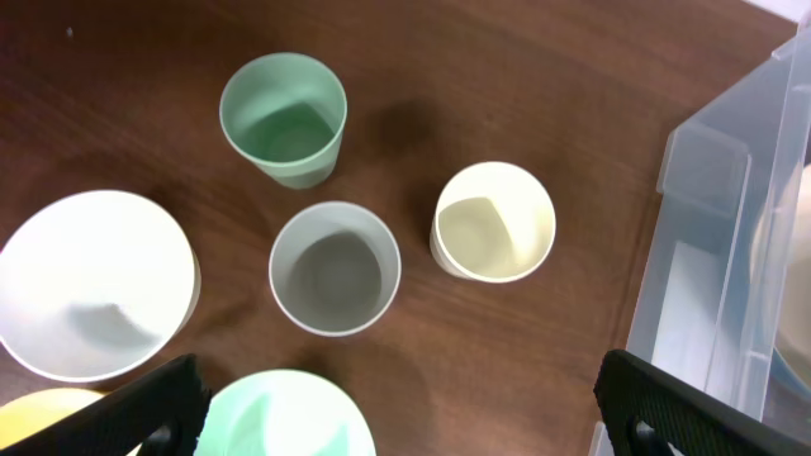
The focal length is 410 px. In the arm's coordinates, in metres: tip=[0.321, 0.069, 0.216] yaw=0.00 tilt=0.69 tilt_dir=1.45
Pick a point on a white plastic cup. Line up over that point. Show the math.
White plastic cup: pixel (494, 215)
Where the gripper would land: (373, 340)
Offset right in the image ≈ 0.092 m
Offset up in the image ≈ 0.096 m
Image right, in the arm's axes = (cos(yaw), sin(yaw)) = (cos(0.00), sin(0.00)) = (1.000, 0.000)
Image up, in the arm's axes = (-sin(yaw), cos(yaw)) = (0.000, 1.000)
Move = offset right * image right + offset up * image up = 0.092 * (1.000, 0.000) + 0.096 * (0.000, 1.000) = (0.092, 0.096) m
Goal = tip + move = (0.321, 0.069) + (0.092, 0.096) = (0.413, 0.165) m
Distance to move = sqrt(0.092^2 + 0.096^2) = 0.133 m
Already lined up (within 0.02 m)? 0.133 >= 0.02, so no
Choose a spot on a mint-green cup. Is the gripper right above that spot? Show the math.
Mint-green cup: pixel (283, 101)
Where the gripper would land: (373, 340)
Offset right in the image ≈ -0.074 m
Offset up in the image ≈ 0.171 m
Image right, in the arm's axes = (cos(yaw), sin(yaw)) = (cos(0.00), sin(0.00)) = (1.000, 0.000)
Image up, in the arm's axes = (-sin(yaw), cos(yaw)) = (0.000, 1.000)
Move = offset right * image right + offset up * image up = -0.074 * (1.000, 0.000) + 0.171 * (0.000, 1.000) = (-0.074, 0.171) m
Goal = tip + move = (0.321, 0.069) + (-0.074, 0.171) = (0.247, 0.240) m
Distance to move = sqrt((-0.074)^2 + 0.171^2) = 0.186 m
Lined up (within 0.02 m)? 0.186 >= 0.02, so no
